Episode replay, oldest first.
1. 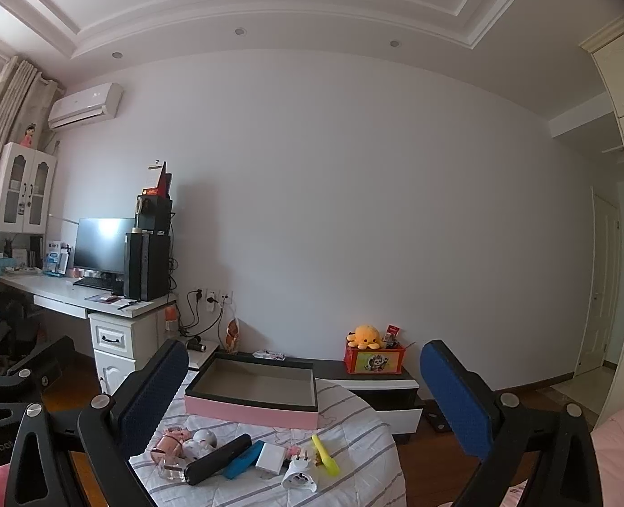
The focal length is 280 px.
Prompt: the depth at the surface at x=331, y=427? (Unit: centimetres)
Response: 49.6cm.

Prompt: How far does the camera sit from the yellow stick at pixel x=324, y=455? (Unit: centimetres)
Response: 37.9cm.

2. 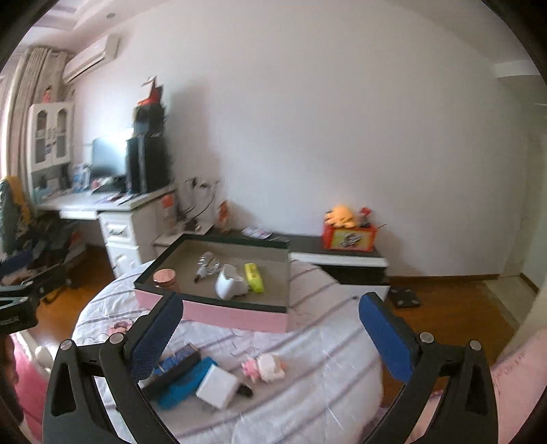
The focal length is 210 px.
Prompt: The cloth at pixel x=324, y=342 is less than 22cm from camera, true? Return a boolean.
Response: False

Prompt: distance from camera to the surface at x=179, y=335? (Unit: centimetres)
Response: 29.3cm.

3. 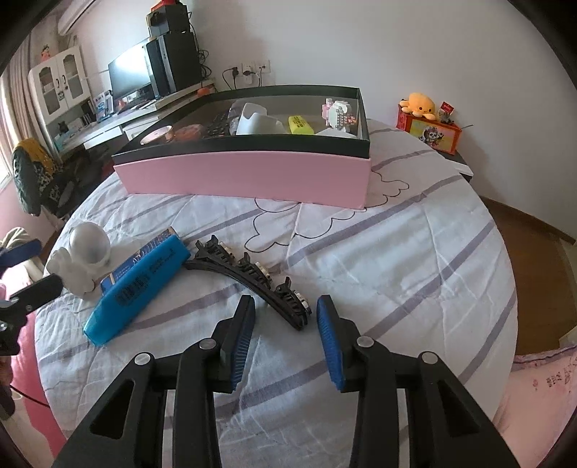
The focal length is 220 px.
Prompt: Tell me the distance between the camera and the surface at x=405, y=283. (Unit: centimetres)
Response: 12.1cm.

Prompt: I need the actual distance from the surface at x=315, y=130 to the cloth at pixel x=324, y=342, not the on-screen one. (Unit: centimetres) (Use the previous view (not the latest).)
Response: 127.6cm.

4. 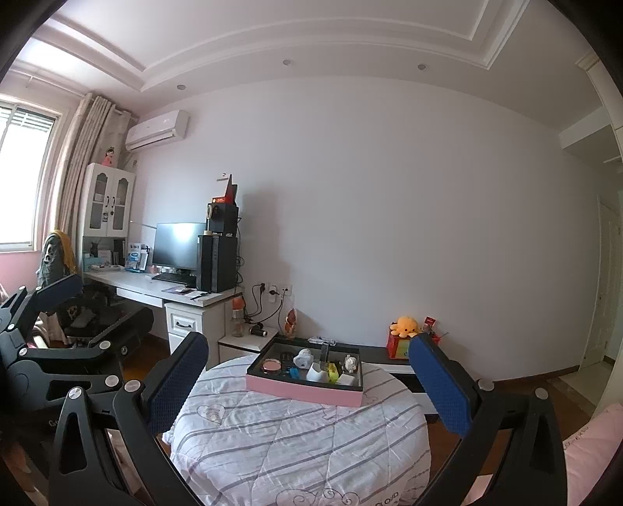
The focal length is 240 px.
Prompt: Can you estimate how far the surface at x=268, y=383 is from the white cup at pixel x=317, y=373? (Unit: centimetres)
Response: 12.3cm.

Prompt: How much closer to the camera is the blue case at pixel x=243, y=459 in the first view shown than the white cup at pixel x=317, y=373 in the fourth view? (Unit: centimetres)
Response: 20.2cm.

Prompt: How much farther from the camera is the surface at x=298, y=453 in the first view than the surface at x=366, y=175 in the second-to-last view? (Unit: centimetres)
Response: 23.6cm.

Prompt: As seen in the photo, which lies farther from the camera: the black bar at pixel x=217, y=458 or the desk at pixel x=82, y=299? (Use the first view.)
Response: The desk.

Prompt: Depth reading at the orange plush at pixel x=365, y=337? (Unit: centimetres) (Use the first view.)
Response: 147.5cm.

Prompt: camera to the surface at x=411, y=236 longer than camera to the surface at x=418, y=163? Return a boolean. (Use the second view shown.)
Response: True

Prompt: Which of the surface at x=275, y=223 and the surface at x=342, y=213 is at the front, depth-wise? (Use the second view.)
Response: The surface at x=342, y=213.

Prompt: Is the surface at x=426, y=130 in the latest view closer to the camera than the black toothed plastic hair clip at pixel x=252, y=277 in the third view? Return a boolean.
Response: False

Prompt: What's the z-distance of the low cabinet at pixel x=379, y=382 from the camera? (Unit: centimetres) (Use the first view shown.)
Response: 135.9cm.

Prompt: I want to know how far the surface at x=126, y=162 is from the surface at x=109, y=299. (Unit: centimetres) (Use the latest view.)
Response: 156.9cm.

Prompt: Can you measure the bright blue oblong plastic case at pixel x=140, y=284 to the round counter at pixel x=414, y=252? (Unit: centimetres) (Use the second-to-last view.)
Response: 18.8cm.

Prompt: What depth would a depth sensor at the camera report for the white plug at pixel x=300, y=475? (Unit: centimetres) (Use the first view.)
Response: 33.0cm.

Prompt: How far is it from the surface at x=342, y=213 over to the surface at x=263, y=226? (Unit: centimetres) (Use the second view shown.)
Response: 56.3cm.

